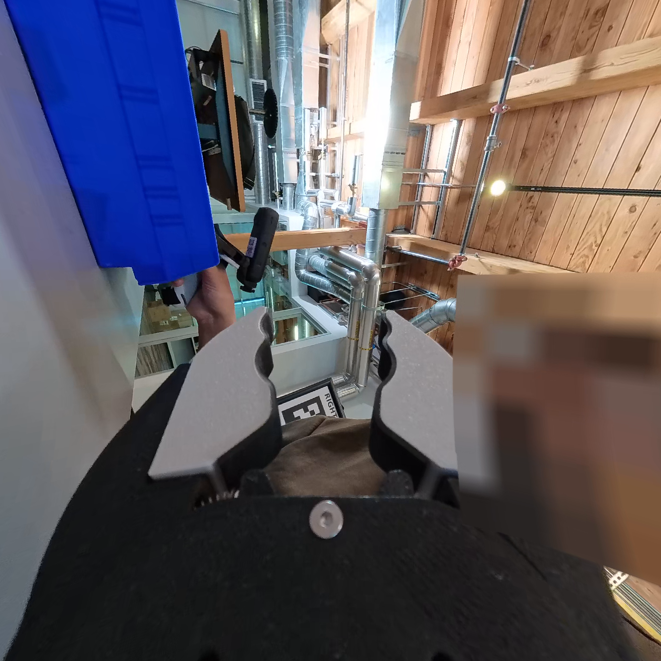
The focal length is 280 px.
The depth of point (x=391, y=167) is 2.64 m.
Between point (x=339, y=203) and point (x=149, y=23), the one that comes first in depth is point (x=149, y=23).
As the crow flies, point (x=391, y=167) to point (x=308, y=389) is 2.49 m.
